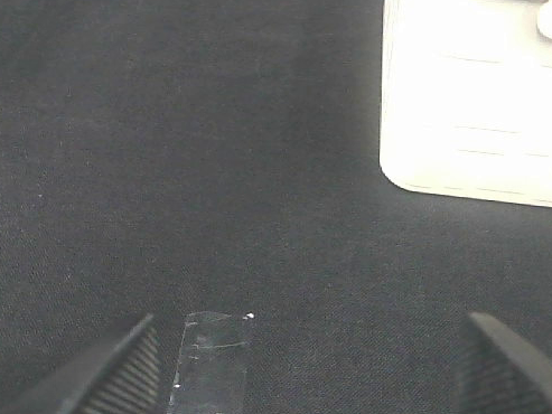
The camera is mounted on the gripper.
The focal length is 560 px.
Is the camera more than 58 centimeters away from the surface at (329, 410)? (yes/no)
no
Find the distance between the surface at (61, 395) and the camera. No need to be exact.
9 centimeters
depth of the surface at (263, 226)
No need to be exact.
43 centimeters
How far does the surface at (189, 16) lie from the point of view of this shot? No need to be exact.
60 centimeters
Report the depth value at the surface at (461, 80). No need to be exact.
35 centimeters
